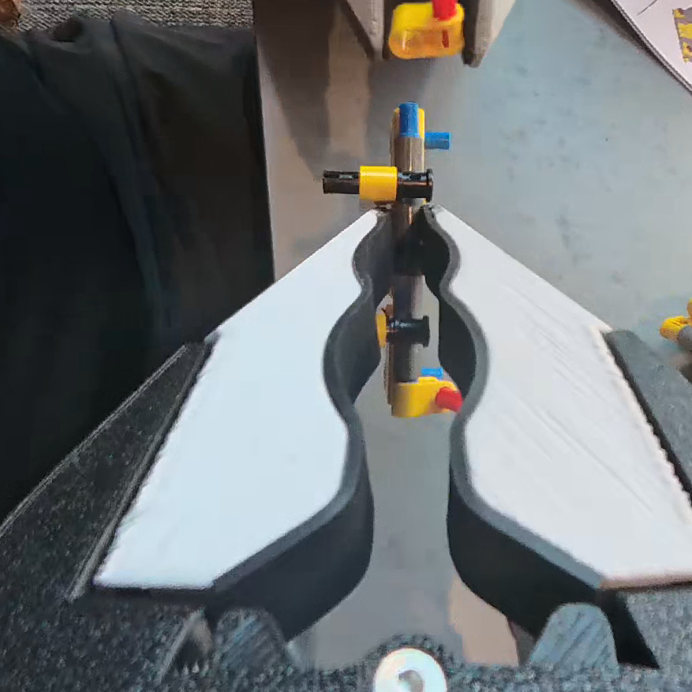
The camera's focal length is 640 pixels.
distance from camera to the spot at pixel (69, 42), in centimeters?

36.3

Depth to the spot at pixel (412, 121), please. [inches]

5.6

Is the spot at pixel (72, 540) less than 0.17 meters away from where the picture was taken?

Yep.

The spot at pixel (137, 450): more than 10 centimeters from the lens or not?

Nope.

